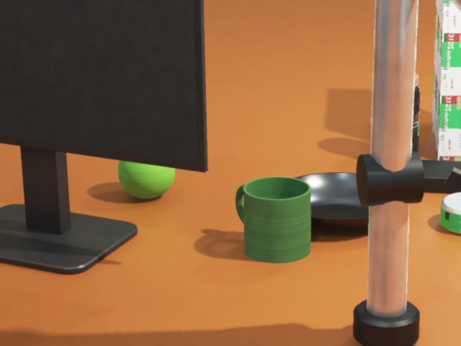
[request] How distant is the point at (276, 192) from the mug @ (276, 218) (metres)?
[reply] 0.08 m.
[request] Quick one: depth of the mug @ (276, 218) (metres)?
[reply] 1.62 m.
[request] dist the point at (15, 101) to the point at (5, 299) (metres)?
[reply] 0.27 m.
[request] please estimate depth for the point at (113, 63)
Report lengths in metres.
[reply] 1.58 m.
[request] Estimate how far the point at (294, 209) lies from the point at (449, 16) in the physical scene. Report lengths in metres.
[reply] 0.48 m.
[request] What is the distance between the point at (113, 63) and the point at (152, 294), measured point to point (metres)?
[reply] 0.29 m.
